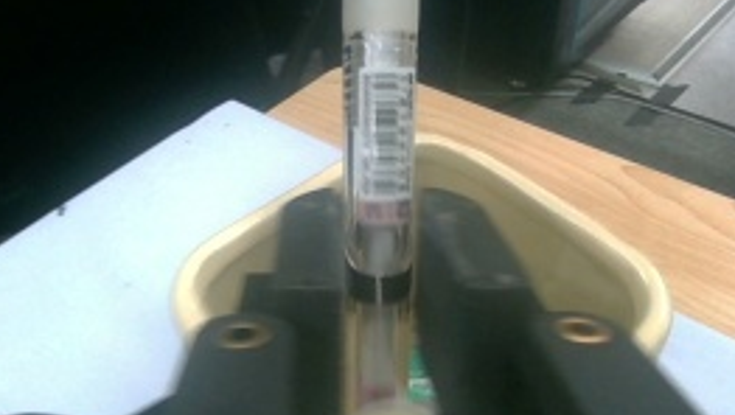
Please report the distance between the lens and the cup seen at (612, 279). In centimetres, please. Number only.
12.8

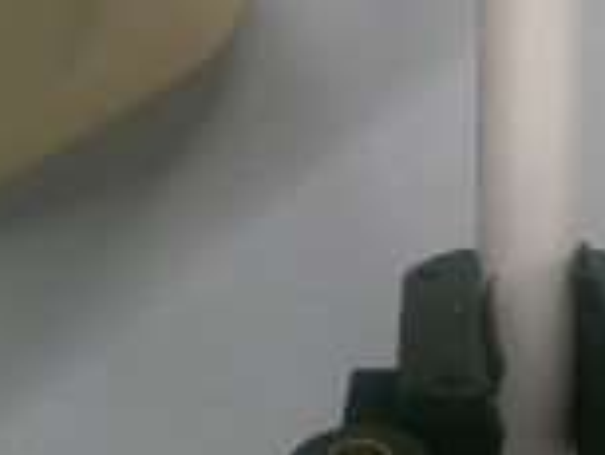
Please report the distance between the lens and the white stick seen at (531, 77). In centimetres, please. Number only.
9.6

